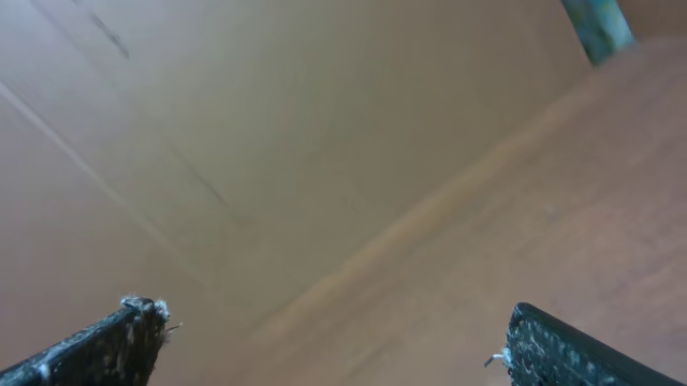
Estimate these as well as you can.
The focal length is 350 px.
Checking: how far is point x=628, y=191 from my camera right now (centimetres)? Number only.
34.6
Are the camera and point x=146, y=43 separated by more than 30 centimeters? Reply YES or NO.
YES
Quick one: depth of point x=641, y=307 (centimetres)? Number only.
25.9
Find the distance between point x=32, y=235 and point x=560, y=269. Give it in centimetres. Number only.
81.5
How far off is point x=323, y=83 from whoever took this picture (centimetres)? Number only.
58.5
